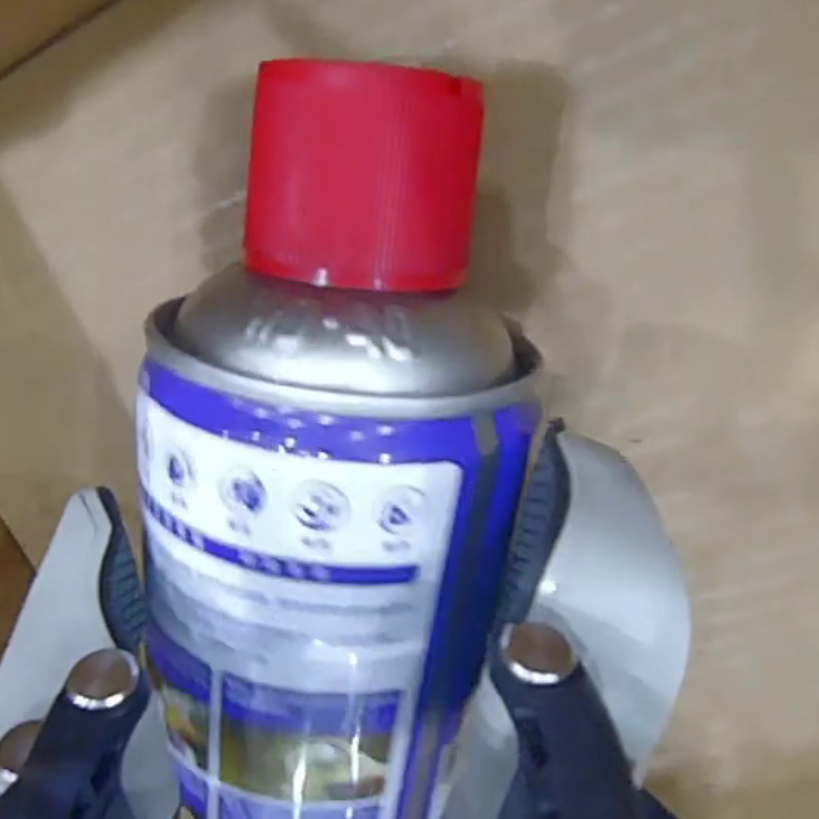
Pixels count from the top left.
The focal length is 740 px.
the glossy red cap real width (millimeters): 29
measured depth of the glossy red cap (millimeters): 86
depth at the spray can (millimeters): 82
